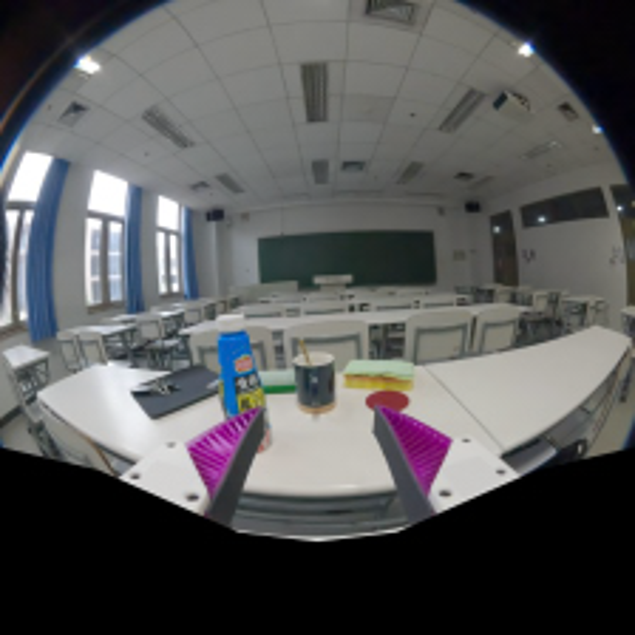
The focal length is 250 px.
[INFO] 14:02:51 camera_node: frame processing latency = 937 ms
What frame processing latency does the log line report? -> The log line reports a frame processing latency of 937 ms.
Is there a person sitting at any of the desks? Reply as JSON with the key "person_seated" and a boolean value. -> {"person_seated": false}
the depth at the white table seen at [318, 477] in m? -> 0.28
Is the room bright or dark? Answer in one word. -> Bright
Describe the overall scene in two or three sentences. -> This is a wide-angle view of a classroom with rows of pale desks and chairs, a board on the far wall and windows with blue curtains on the left. On the nearest desk are a blue bottle, a dark mug, sponges and a few other small items. Two gripper fingers with purple ridged pads reach in from the bottom.
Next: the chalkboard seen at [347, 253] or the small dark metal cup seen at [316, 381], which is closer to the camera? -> small dark metal cup
